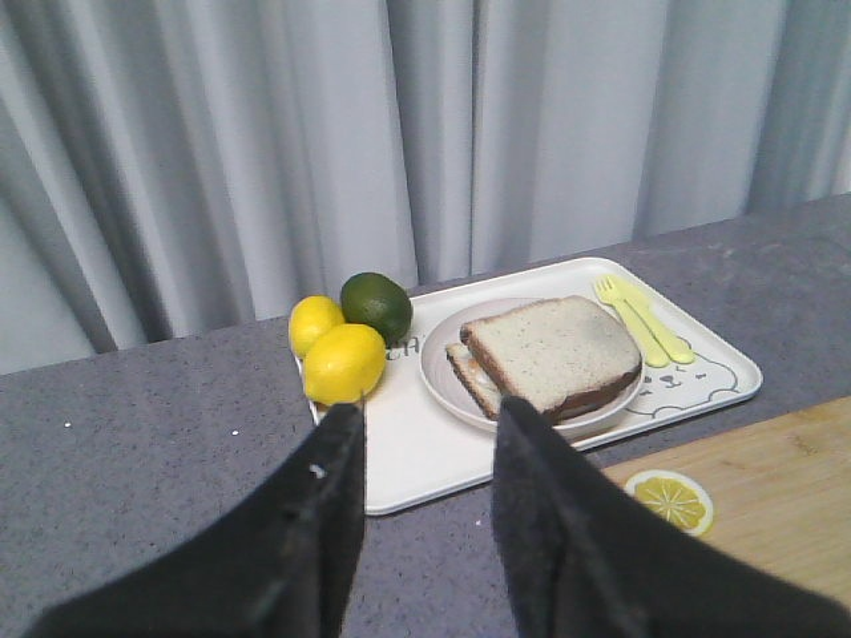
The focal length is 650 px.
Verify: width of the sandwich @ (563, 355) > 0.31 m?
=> Nope
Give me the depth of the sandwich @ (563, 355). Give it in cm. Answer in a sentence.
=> From the lens, the sandwich @ (563, 355) is about 54.5 cm away.
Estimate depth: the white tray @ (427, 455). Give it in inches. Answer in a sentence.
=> The depth of the white tray @ (427, 455) is 20.4 in.
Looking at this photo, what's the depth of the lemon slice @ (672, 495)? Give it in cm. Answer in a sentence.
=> The lemon slice @ (672, 495) lies at roughly 44.7 cm from the camera.
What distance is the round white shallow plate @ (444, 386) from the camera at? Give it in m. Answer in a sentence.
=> The depth of the round white shallow plate @ (444, 386) is 0.589 m.
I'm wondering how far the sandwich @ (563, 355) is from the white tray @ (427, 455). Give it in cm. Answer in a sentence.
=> distance from the white tray @ (427, 455) to the sandwich @ (563, 355) is roughly 13.9 cm
